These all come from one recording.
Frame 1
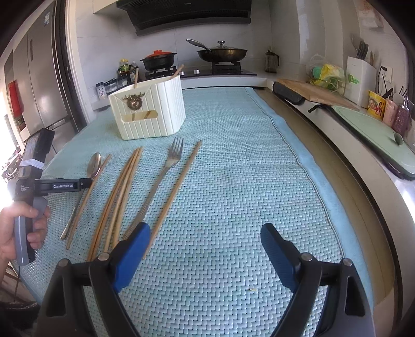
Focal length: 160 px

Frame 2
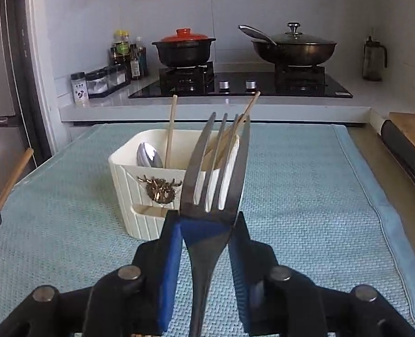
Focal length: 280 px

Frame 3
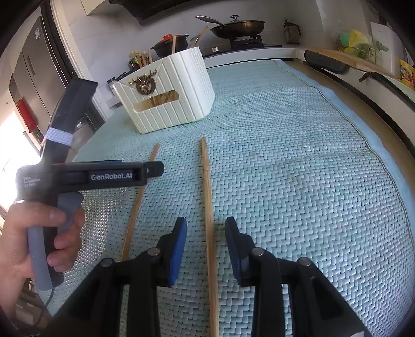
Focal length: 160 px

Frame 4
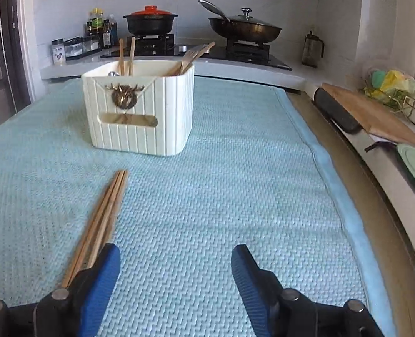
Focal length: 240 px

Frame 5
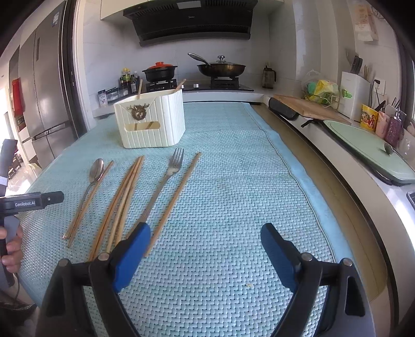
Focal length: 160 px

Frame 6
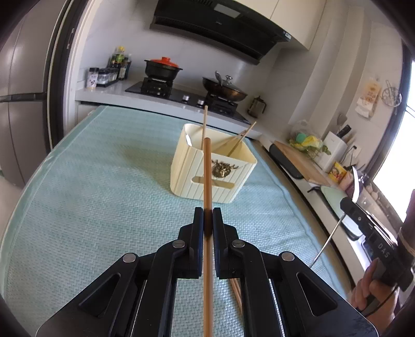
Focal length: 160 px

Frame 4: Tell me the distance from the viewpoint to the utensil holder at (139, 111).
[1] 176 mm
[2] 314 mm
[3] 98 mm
[2]

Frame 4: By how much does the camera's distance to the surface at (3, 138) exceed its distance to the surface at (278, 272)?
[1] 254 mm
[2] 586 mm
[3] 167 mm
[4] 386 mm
[3]

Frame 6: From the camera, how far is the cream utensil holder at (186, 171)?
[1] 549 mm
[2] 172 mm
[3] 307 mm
[3]

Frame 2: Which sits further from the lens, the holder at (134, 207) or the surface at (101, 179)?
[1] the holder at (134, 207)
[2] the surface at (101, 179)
[2]

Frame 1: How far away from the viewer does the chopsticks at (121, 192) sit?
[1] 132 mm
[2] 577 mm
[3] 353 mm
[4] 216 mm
[4]

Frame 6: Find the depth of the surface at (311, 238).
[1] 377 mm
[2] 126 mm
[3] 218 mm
[1]

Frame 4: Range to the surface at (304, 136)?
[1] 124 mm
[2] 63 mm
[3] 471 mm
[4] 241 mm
[3]

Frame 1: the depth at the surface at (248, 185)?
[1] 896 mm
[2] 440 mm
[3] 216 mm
[3]

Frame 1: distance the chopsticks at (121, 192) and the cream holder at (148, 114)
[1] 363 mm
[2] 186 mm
[2]

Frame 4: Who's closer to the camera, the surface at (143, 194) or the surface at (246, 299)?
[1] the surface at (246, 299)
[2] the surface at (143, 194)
[1]

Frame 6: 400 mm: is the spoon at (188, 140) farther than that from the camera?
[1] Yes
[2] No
[2]

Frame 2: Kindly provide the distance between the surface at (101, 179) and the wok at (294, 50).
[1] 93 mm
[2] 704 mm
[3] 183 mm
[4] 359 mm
[2]

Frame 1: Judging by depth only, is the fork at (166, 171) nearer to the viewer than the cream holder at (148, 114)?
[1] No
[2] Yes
[2]

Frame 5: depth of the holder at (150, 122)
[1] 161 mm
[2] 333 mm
[2]

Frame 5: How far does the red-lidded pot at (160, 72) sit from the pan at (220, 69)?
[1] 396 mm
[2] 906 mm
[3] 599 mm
[1]

